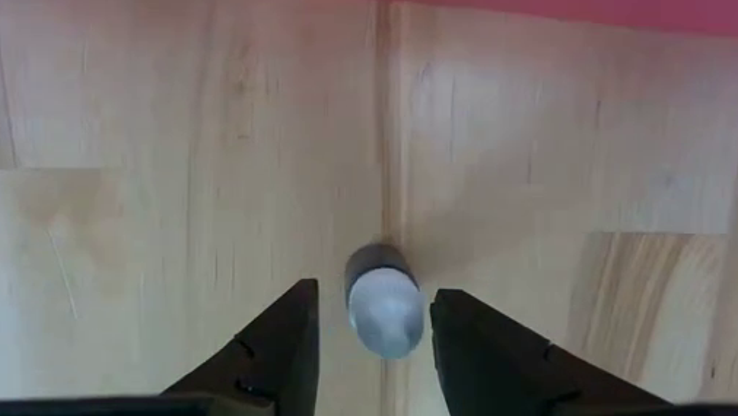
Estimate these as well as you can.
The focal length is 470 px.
The lone food coloring bottle located at column 381, row 305 is at a depth of 4.1 in.
From the lone food coloring bottle located at column 381, row 305 to the surface at column 734, row 206 it is 4.4 in.
The camera depth at the surface at column 333, row 86 is 5.2 in.
